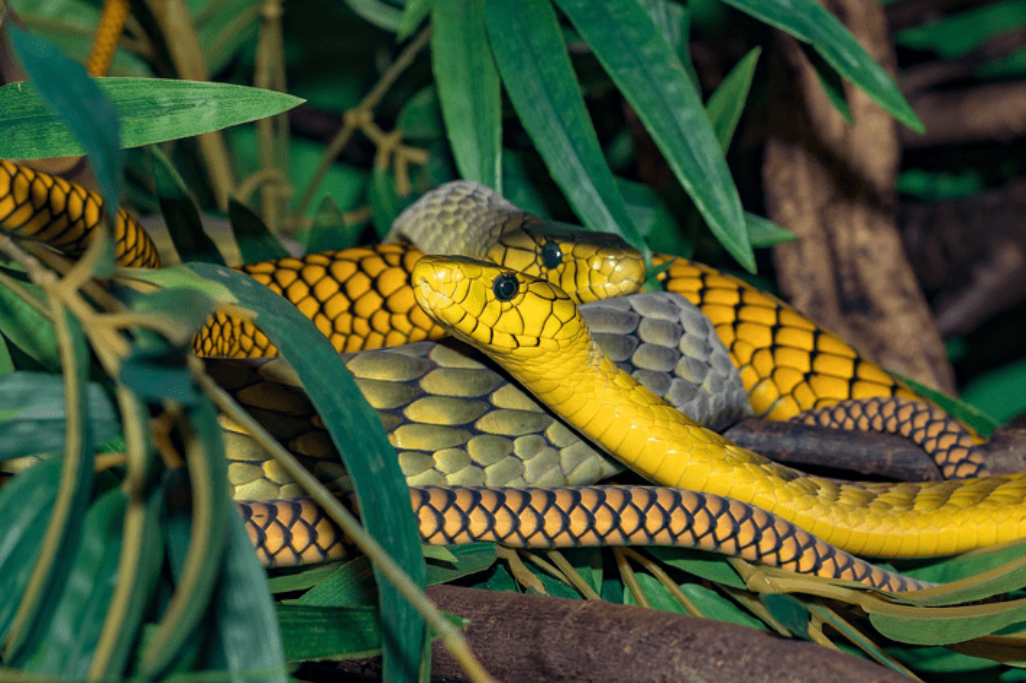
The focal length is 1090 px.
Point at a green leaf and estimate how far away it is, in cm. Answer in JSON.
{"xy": [65, 109], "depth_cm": 23.6}
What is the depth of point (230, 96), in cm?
34.3
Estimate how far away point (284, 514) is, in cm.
33.9
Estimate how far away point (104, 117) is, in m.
0.237
